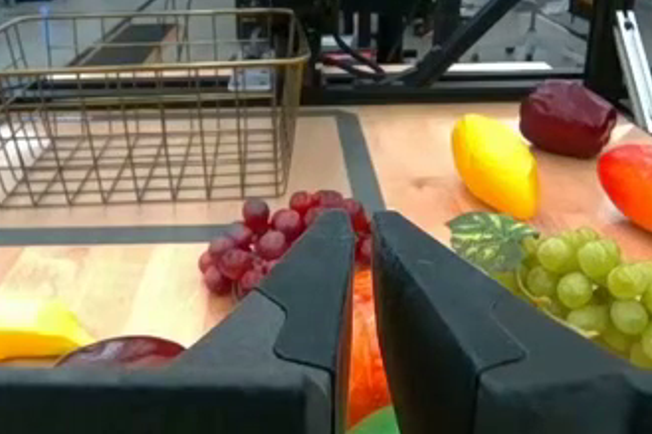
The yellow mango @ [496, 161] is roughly 5.7 centimeters across.
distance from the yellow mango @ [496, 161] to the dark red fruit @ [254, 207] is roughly 19.4 centimeters
